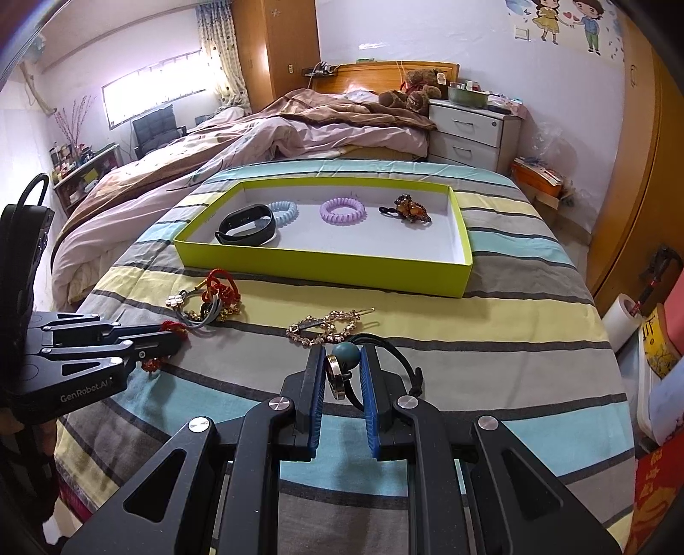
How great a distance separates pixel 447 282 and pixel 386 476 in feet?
0.46

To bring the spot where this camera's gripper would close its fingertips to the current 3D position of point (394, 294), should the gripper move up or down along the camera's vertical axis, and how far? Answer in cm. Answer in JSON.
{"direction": "up", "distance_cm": 3.0}

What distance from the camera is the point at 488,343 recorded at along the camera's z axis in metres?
0.16

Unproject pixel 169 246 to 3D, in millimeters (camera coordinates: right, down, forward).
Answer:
(-216, -51, 283)

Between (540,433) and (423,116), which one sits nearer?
(540,433)

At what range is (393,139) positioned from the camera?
1015mm

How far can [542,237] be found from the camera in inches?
9.65

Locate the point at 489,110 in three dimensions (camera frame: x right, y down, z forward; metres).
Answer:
(0.697, -0.819, 0.871)

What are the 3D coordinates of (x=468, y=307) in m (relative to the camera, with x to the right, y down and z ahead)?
(0.100, 0.016, 0.187)

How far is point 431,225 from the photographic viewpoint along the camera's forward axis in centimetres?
26.9

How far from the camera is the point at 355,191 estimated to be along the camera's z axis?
309 mm

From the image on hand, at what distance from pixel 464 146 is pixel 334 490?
4.464 ft

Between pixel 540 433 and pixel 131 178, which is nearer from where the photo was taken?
pixel 540 433

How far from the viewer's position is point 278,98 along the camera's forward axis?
6.290 feet

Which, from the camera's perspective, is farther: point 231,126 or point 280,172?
point 231,126

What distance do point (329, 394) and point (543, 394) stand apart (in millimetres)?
145

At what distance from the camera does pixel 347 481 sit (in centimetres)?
10.8

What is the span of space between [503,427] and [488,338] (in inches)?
4.70

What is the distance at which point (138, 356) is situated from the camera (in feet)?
0.44

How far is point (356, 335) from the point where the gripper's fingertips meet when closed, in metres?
0.05

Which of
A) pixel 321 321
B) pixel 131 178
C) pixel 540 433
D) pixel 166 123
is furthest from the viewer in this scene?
pixel 166 123

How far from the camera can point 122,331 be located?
0.14 metres

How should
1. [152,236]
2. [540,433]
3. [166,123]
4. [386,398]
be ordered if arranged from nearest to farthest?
[386,398] → [540,433] → [152,236] → [166,123]

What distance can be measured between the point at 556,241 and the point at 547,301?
12.5cm

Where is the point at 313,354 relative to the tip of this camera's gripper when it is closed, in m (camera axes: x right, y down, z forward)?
(-0.012, -0.007, -0.019)

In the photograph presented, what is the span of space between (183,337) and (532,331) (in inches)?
10.81

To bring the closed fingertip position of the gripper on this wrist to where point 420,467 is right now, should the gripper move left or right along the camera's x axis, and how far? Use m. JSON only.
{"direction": "right", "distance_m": 0.019}
